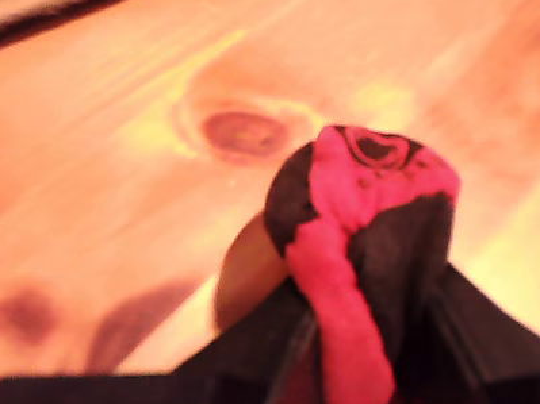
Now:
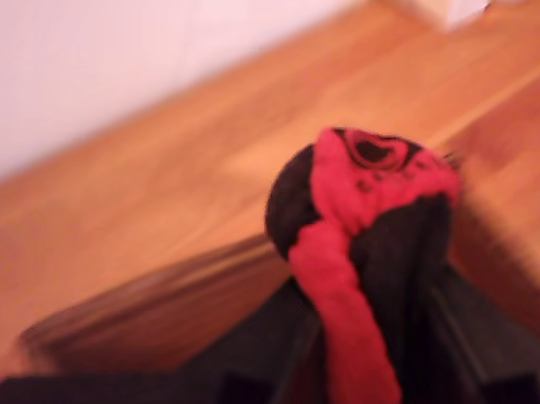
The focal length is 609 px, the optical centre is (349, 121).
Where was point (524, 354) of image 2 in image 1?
on the gripper
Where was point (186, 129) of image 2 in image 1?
out of view
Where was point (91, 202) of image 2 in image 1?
out of view
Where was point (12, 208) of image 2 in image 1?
out of view
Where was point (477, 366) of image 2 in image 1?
on the gripper
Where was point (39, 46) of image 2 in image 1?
out of view
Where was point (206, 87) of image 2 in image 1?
out of view
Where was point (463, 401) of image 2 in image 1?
on the gripper
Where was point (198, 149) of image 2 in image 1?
out of view
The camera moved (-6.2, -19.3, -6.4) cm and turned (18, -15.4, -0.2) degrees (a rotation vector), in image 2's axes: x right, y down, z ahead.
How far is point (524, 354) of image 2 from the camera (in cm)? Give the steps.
Same point in image 1: it moves with the camera, so can't triangulate
Depth ≈ 8.0 cm
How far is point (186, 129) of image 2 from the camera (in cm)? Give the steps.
Same point in image 1: out of view, so can't triangulate
Depth ≈ 51.6 cm
